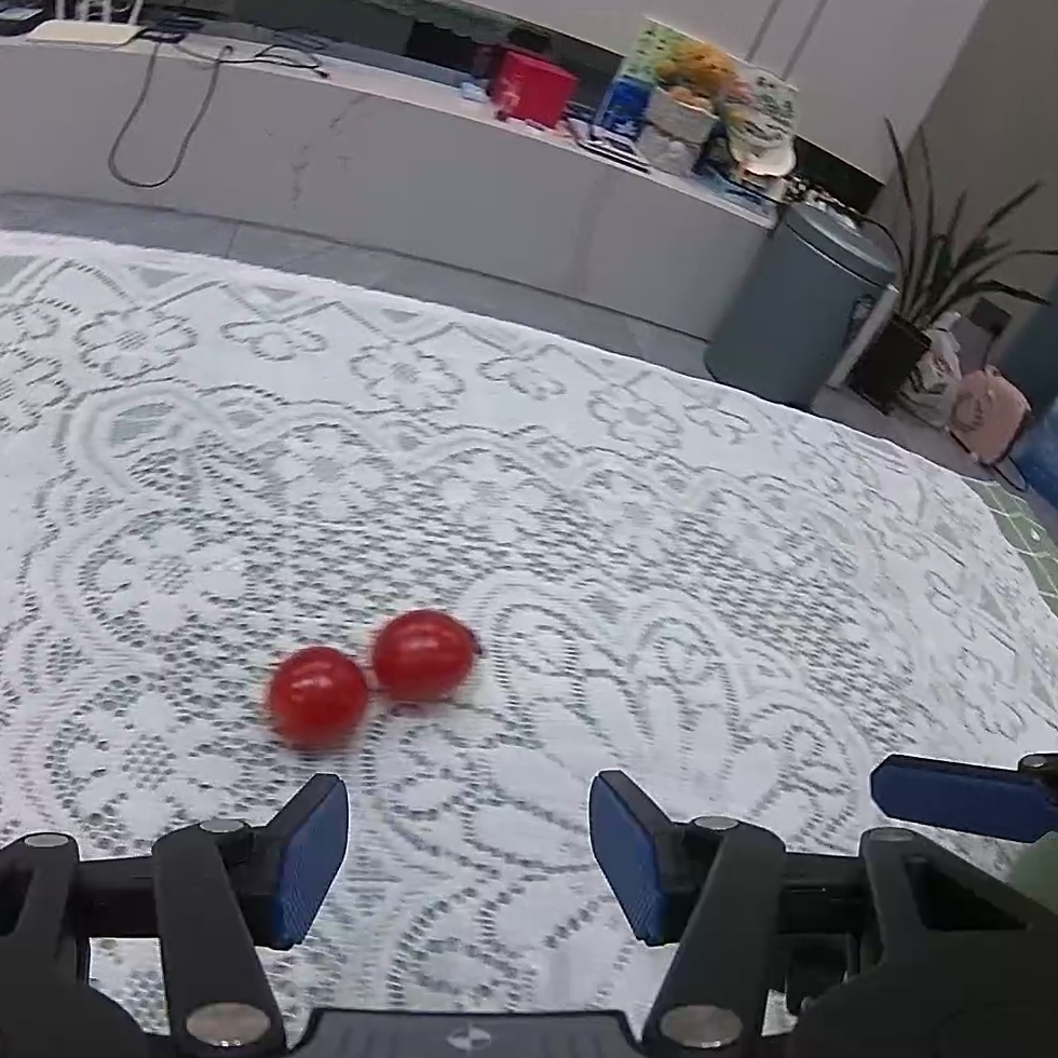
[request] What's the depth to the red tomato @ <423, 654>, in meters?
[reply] 0.259 meters
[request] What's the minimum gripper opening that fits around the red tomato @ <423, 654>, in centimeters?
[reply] 3.2 centimeters
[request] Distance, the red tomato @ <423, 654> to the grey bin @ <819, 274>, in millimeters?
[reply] 1391 millimeters
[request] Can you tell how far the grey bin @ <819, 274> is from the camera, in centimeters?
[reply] 131.0 centimeters
